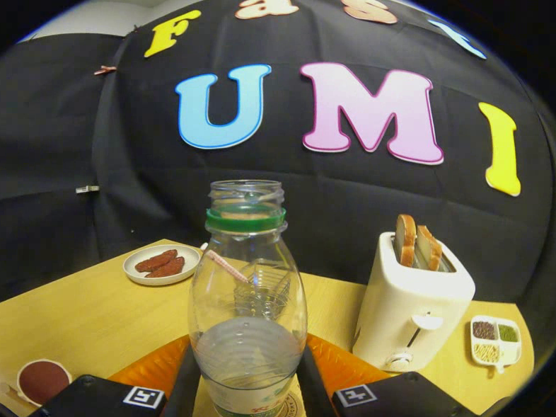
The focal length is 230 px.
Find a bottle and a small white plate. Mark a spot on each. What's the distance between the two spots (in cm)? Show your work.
Bottle: pixel (248, 304), depth ~ 9.1 cm
Small white plate: pixel (189, 252), depth ~ 61.7 cm
Offset in the image plane ~ 16.5 cm
Depth offset = 61.7 - 9.1 = 52.6 cm
Distance = sqrt(offset in the image plane**2 + depth offset**2) = sqrt(16.5**2 + 52.6**2) = 55.1 cm
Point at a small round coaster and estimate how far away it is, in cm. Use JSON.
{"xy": [292, 408], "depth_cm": 17.3}
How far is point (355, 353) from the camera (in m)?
0.249
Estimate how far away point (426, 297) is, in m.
0.171
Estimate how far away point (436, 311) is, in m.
0.167
